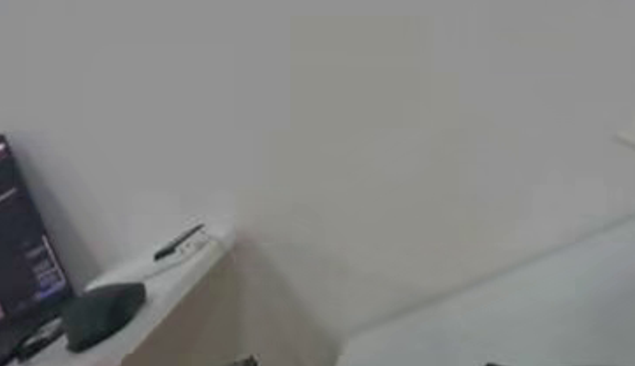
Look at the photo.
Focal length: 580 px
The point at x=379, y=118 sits 70.3cm from the camera.
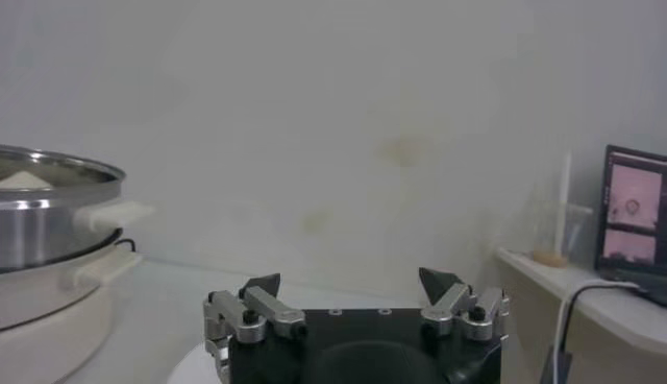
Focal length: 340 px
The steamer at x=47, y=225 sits 31.9cm from the camera.
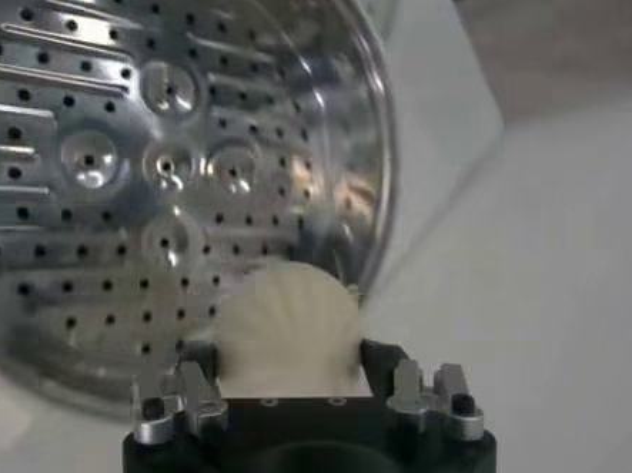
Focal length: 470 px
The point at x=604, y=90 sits 74.5cm from the camera.
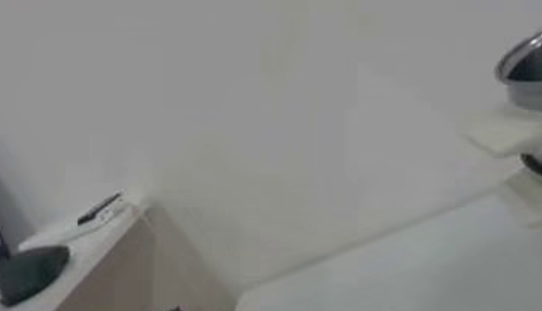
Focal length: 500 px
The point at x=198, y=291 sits 80.3cm from the camera.
